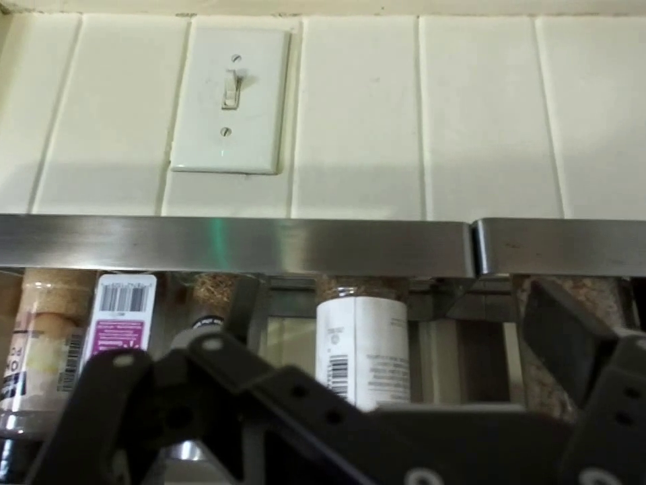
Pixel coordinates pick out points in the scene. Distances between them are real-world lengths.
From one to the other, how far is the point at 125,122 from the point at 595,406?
321mm

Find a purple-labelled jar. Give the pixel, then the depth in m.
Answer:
(118, 330), 0.226 m

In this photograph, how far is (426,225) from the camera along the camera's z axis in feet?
0.68

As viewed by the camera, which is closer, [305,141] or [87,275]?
[87,275]

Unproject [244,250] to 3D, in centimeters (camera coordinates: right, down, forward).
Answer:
(-3.3, 0.4, 20.5)

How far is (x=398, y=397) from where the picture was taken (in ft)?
0.66

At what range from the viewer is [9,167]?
318mm

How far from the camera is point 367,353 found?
20.1 cm

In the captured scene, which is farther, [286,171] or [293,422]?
[286,171]

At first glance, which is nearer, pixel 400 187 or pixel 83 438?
pixel 83 438

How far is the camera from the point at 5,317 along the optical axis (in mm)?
247

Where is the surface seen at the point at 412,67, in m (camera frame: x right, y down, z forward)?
(0.061, -0.121, 0.345)

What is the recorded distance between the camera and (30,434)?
0.22 m

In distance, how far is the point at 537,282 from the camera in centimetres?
15.7

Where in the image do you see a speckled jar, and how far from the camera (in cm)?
(603, 296), 20.2 cm

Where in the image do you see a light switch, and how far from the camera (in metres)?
(232, 102), 0.330 metres

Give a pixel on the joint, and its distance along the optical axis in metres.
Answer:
[476, 250], 0.210 metres

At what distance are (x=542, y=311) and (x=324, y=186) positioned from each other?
18.2cm

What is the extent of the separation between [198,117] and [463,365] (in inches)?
8.90

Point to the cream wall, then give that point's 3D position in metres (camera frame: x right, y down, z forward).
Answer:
(361,102), at (0.026, -0.095, 0.335)

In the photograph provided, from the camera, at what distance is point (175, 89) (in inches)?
13.37

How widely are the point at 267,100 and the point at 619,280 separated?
0.23m
